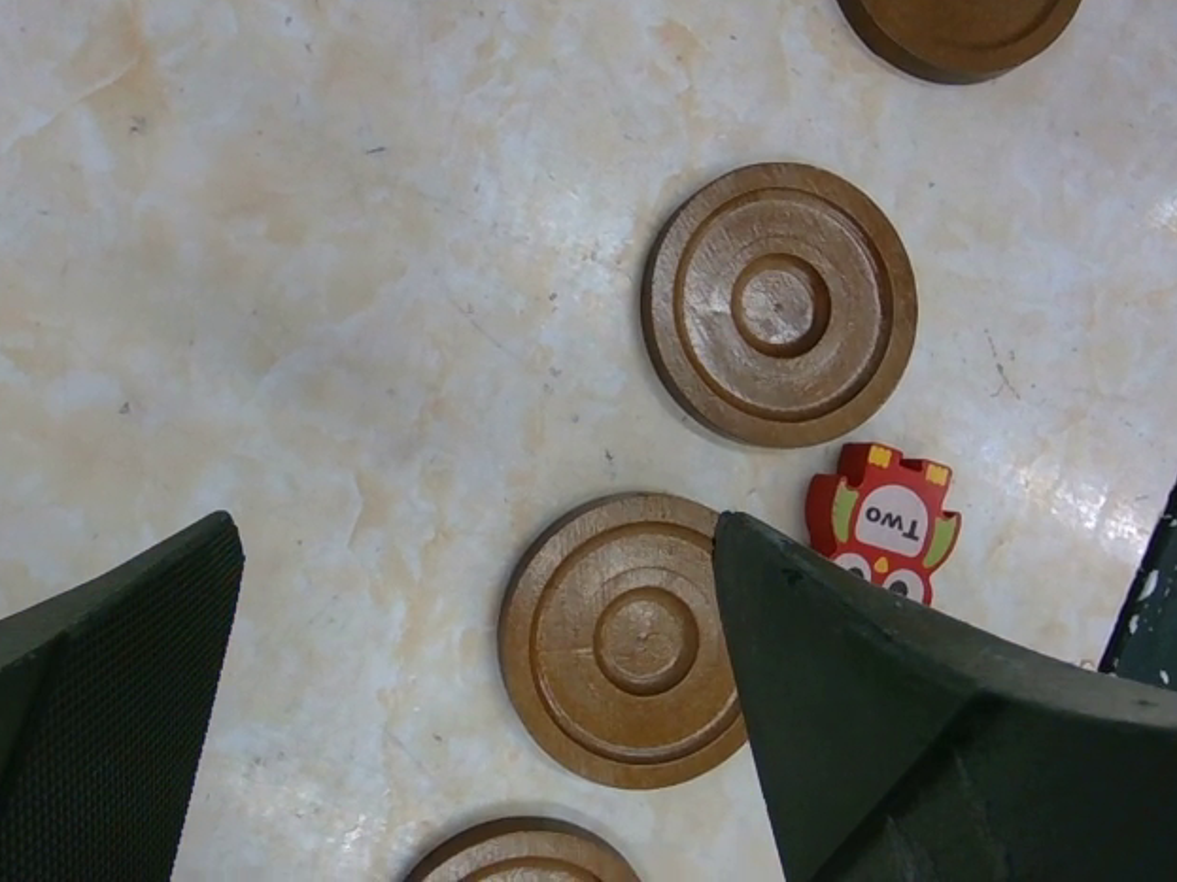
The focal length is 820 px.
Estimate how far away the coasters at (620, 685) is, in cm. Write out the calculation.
Real size ≈ 10.8 cm
Edge pixels: (595, 503), (635, 789)
Size in the image = √((635 - 595)² + (789 - 503)²) = 289 px
Distance from the camera = focal length × real size / size in the image = 820 × 10.8 / 289 = 30.6 cm
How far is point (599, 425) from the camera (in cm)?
31.0
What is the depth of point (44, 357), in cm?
28.3
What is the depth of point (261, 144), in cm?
29.4
